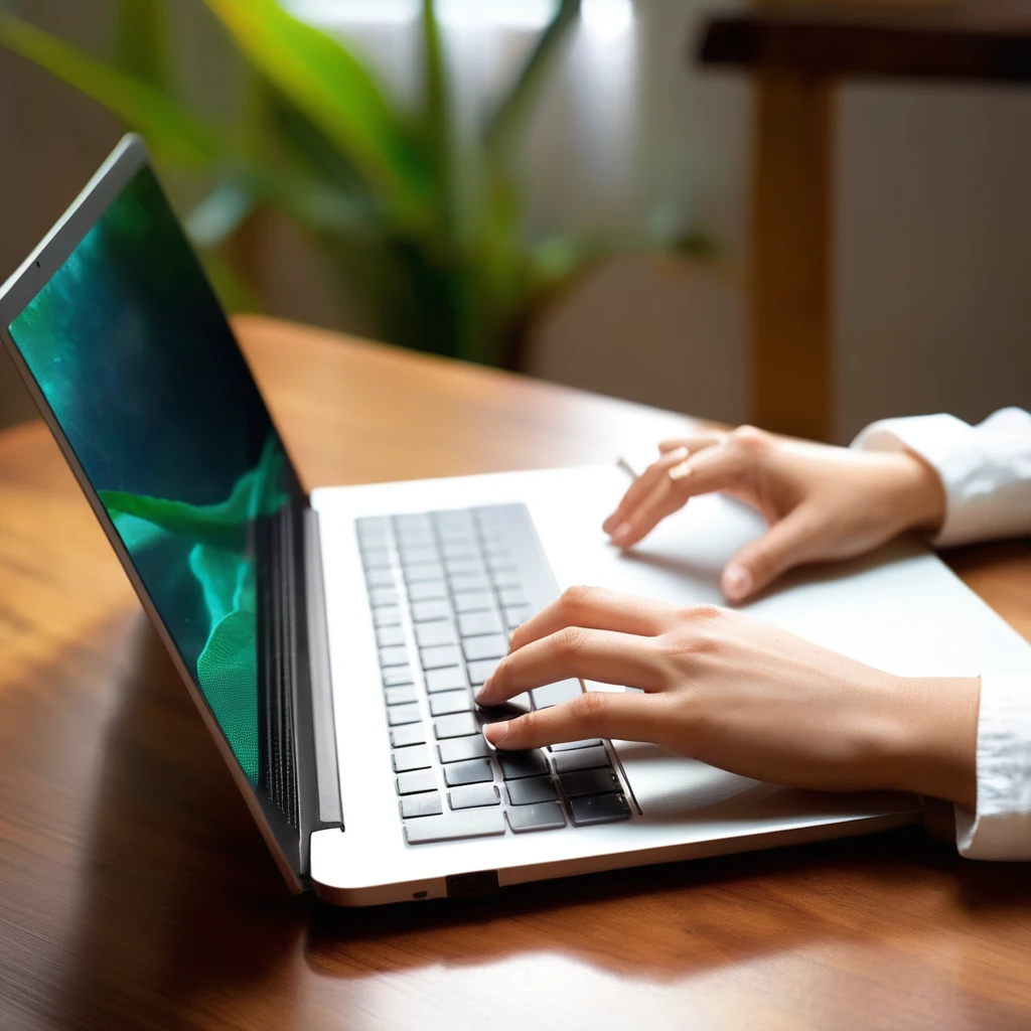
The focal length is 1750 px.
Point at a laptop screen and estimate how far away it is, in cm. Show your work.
Position in the image: (169, 439)
Edge pixels: (108, 207), (262, 784)
Size in the image = sqrt((262 - 108)^2 + (784 - 207)^2) = 597 px
Physical size: about 27.8 cm
Distance from the camera = focal length * physical size / size in the image = 1750 * 27.8 / 597 = 81.5 cm
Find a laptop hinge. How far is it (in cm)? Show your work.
Position in the image: (319, 684)
Edge pixels: (307, 510), (329, 826)
Size in the image = sqrt((329 - 307)^2 + (826 - 510)^2) = 317 px
Physical size: about 15.2 cm
Distance from the camera = focal length * physical size / size in the image = 1750 * 15.2 / 317 = 83.9 cm
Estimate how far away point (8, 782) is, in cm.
83.3
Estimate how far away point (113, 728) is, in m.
0.87
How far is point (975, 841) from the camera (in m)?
0.74
